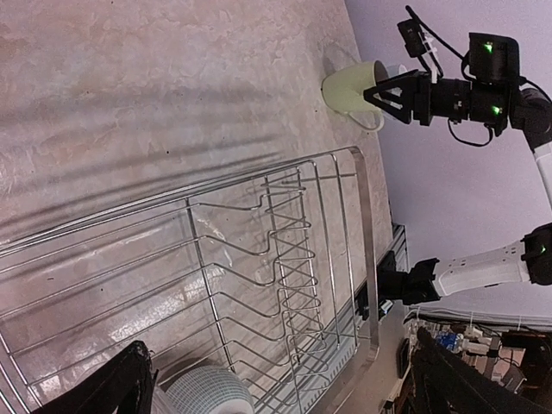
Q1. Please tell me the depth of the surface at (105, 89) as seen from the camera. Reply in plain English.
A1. The range from the camera to the surface at (105, 89) is 9.0 in.

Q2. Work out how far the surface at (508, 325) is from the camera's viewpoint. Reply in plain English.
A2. The surface at (508, 325) is at a depth of 25.4 in.

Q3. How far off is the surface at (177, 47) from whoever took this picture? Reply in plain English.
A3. As far as I can tell, the surface at (177, 47) is 11.1 in from the camera.

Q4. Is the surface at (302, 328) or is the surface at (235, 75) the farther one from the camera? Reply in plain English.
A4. Of the surface at (302, 328) and the surface at (235, 75), the more remote from the camera is the surface at (302, 328).

